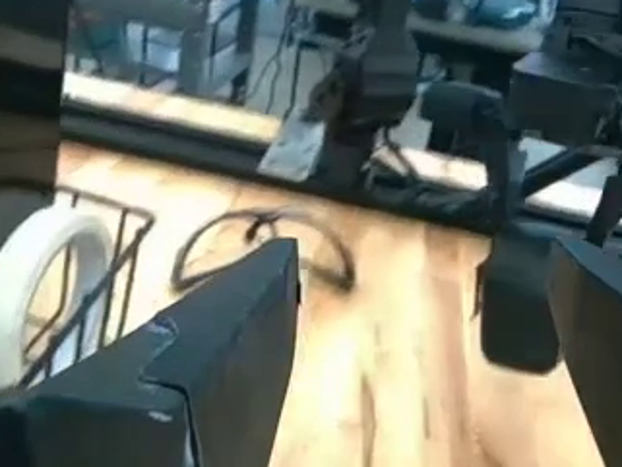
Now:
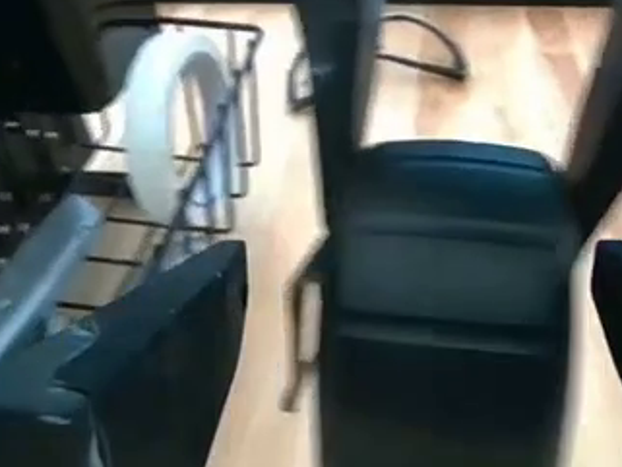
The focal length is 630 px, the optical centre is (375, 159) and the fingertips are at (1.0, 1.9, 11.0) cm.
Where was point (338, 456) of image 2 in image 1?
out of view
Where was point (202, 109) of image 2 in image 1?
[74, 283]
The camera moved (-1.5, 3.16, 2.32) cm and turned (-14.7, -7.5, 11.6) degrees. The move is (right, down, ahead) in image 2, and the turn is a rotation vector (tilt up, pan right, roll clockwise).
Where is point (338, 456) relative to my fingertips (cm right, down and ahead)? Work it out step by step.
In image 1: out of view, so can't triangulate
Depth by eye ≈ 11.9 cm
Right of the camera = (x - centre x) × depth / focal length = (338 - 375) × 11.9 / 630 = -0.7 cm
Down from the camera = (y - centre y) × depth / focal length = (456 - 159) × 11.9 / 630 = 5.6 cm
Offset = (right, down, depth) - fingertips = (-0.7, 5.6, 11.9) - (1.0, 1.9, 11.0) = (-1.7, 3.7, 0.9) cm
Would the fingertips close on that exact spot? no
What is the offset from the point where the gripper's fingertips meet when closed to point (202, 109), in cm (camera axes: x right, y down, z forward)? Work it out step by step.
In image 1: (74, 283)
Lens distortion: small
Without the rotation = (74, 283) rotated by (14.7, 7.5, -11.6) degrees = (189, 164)
Parallax in y = 164 - 109 = 55 px
Pixels from centre = 164 - 159 = 5 px
Depth = (focal length × move down - pixels from centre × move ahead) / parallax = (630 × 3.16 - 5 × 2.32) / 55 = (1990.8 - 11.6) / 55 = 1979.2 / 55 = 36.0 cm
Right of the camera = (x - centre x) × depth / focal length = (202 - 375) × 36.0 / 630 = -9.9 cm
Down from the camera = (y - centre y) × depth / focal length = (109 - 159) × 36.0 / 630 = -2.9 cm
Offset = (right, down, depth) - fingertips = (-9.9, -2.9, 36.0) - (1.0, 1.9, 11.0) = (-10.9, -4.8, 25.0) cm
Would the fingertips close on that exact spot? no
